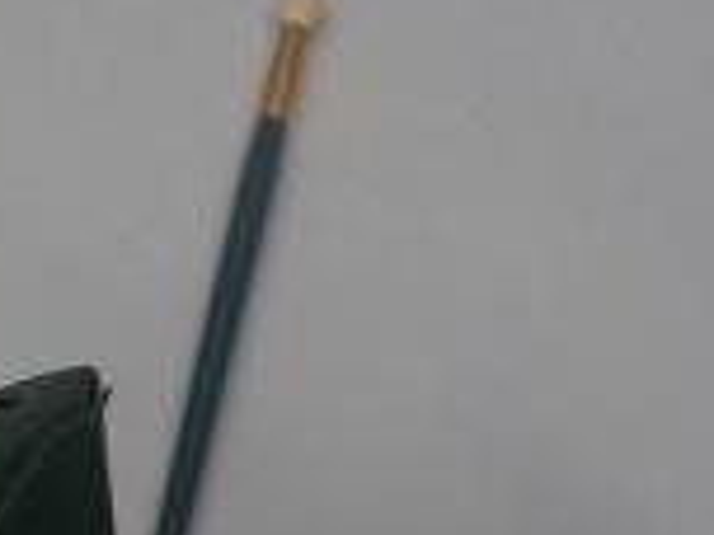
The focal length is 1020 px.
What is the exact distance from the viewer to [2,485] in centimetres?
7.4

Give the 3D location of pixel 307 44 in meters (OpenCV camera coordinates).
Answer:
(-0.012, -0.056, 0.265)

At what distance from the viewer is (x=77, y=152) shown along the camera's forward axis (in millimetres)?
230

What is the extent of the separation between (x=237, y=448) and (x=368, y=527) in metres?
0.029

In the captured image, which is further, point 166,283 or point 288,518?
point 166,283

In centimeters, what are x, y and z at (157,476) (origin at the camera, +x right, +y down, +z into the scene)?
(-3.6, 3.8, 18.3)

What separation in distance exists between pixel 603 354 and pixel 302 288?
0.213 ft

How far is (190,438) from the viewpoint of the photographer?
7.29 inches

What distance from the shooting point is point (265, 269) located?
0.217 m

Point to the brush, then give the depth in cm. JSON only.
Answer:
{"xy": [237, 274], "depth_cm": 21.1}

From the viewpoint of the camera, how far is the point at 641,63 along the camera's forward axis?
281 millimetres

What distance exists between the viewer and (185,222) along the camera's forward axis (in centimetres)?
22.2

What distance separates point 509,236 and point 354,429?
2.52 inches

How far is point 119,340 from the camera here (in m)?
0.200

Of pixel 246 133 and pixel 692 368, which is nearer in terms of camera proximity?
pixel 692 368

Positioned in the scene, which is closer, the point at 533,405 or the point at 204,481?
the point at 204,481

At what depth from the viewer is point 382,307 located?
0.214 m

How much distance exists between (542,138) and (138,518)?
138 mm
